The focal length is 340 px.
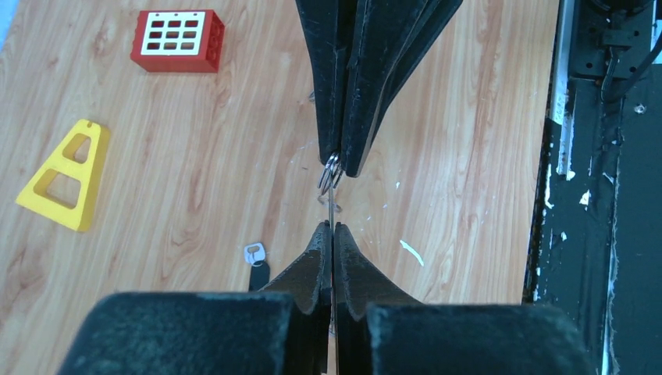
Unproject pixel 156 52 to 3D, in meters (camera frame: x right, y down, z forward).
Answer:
(-0.210, -0.161, 0.389)

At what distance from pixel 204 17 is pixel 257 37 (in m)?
0.06

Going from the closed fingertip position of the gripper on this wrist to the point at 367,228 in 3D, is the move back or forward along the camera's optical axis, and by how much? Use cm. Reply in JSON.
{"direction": "forward", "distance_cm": 20.8}

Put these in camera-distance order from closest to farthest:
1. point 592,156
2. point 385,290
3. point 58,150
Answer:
point 385,290 < point 592,156 < point 58,150

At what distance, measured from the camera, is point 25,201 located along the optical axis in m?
0.40

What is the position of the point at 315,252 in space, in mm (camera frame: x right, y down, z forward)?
(-7, 20, 107)

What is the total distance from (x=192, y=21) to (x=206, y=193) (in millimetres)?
201

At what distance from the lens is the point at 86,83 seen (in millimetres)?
436

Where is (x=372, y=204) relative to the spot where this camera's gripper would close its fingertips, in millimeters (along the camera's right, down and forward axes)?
(39, -3, 211)

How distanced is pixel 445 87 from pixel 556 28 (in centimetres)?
14.2

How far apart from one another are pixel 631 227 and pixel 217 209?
424 mm

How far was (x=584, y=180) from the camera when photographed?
0.34 m

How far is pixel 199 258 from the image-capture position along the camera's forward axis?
1.236 ft

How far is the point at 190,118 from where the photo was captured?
0.41 metres

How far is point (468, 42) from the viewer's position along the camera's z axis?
0.38 m

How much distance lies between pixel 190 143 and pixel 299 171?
14.0 cm

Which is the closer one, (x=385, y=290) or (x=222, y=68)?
(x=385, y=290)

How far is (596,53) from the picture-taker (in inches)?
13.74

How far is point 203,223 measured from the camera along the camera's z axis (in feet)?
1.26

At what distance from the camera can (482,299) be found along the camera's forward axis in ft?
1.09

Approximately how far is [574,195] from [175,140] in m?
0.44

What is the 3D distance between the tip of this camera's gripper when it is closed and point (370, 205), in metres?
0.21

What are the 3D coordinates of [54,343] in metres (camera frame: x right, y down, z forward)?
(-0.325, 0.175, 0.384)

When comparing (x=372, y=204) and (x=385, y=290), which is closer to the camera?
(x=385, y=290)

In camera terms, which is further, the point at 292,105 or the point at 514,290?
the point at 292,105

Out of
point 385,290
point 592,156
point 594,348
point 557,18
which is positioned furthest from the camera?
point 557,18

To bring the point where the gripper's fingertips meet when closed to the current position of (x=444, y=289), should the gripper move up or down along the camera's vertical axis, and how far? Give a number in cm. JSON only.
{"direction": "down", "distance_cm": 8.1}
